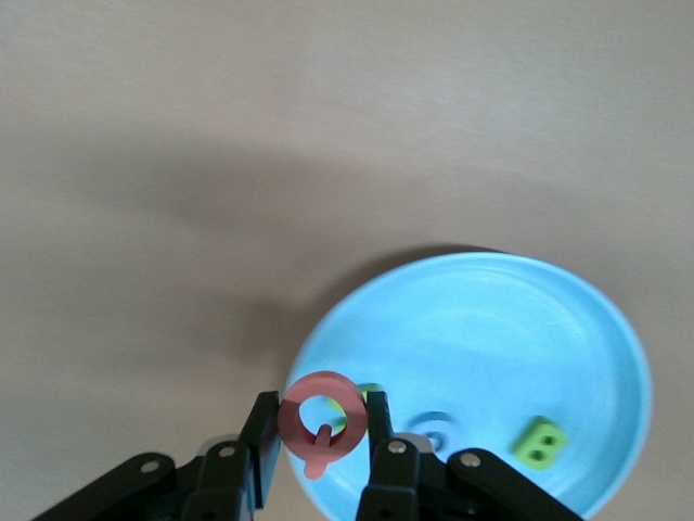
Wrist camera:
how far away is pixel (51,392) from pixel (125,337)
A) 3.7 cm
B) 10.4 cm
C) 6.2 cm
-> C
how far away is the blue letter @ (436,424) from the blue plate @ (564,327)
A) 4.7 cm
B) 13.1 cm
C) 6.6 cm
D) 9.3 cm
-> D
how far away is pixel (333,440) from pixel (209,402)
A) 4.5 cm
B) 7.6 cm
C) 12.8 cm
D) 21.7 cm
-> C
